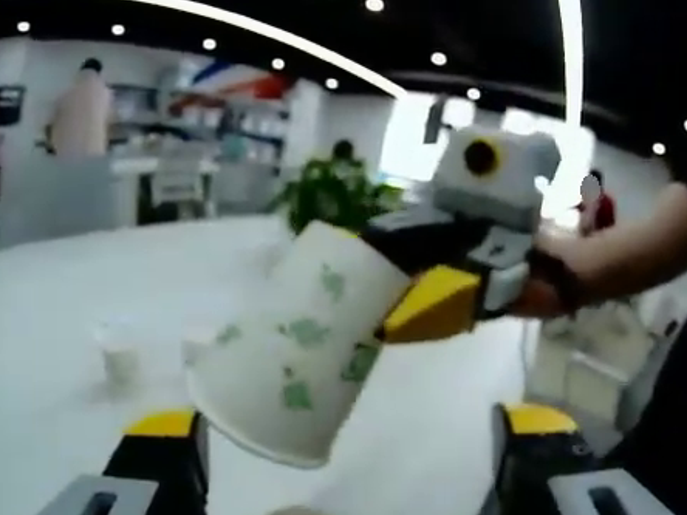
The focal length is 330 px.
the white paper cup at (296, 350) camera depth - 113 millimeters
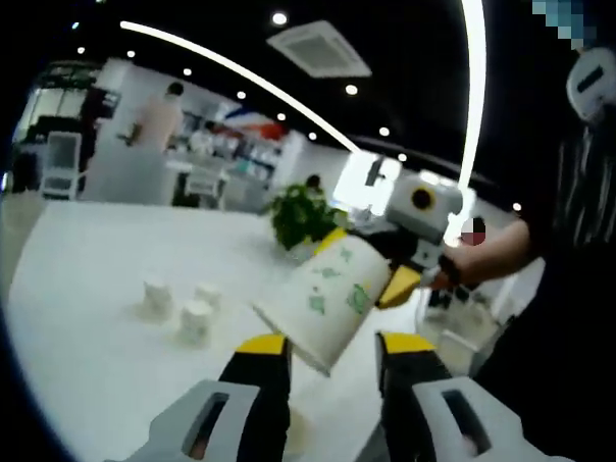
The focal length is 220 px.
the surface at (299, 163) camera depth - 6820 millimeters
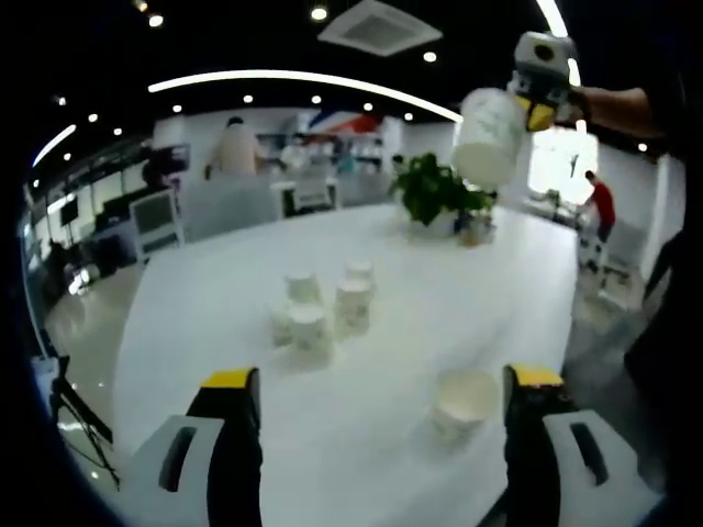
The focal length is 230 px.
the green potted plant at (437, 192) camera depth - 736 millimeters
